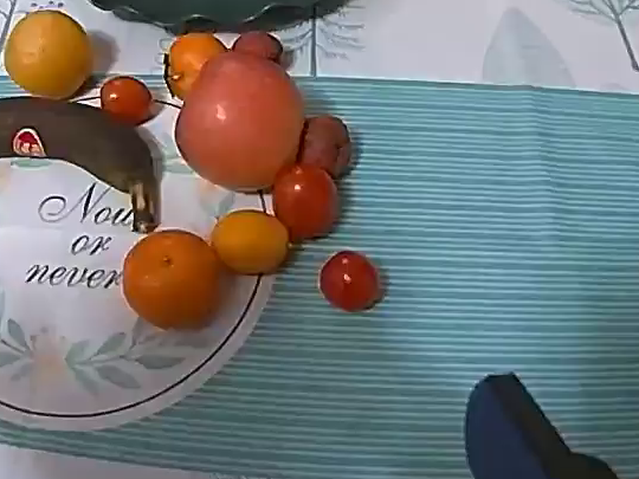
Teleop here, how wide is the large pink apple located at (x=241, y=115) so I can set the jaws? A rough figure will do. The large pink apple located at (x=241, y=115) has a width of 6 cm.
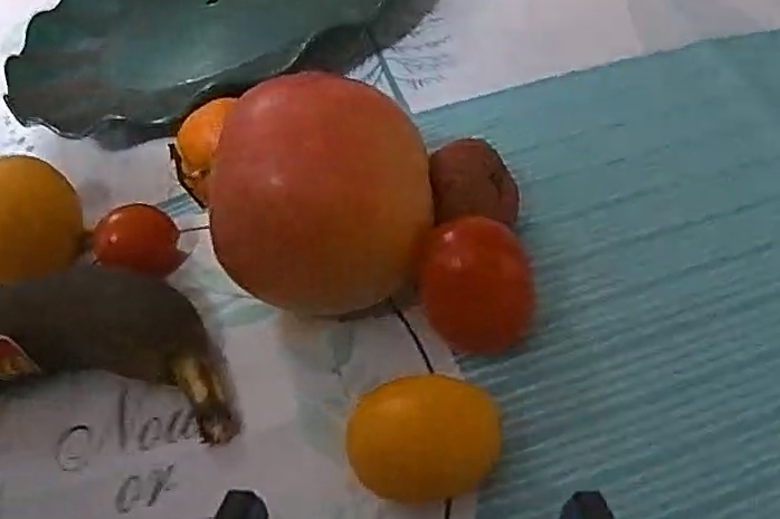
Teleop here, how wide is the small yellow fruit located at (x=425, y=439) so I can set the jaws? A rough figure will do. The small yellow fruit located at (x=425, y=439) has a width of 4 cm.
